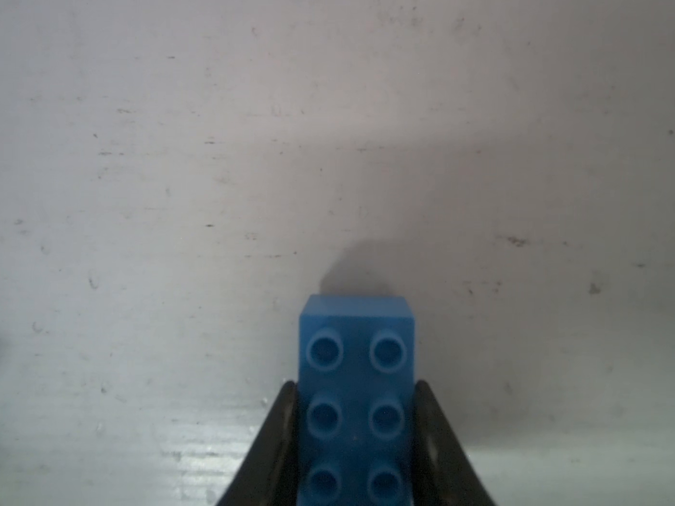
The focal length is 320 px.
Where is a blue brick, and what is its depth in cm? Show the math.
Location: (356, 332)
Endpoints: (299, 400), (412, 402)
Size in pixels = √((412 - 299)² + (402 - 400)²) = 113 px
True size ≈ 3.0 cm
Depth = focal length · true size / size in pixels = 320 · 3.0 / 113 = 8.5 cm
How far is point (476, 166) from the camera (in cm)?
11.1
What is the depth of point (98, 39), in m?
0.115
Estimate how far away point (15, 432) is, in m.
0.110
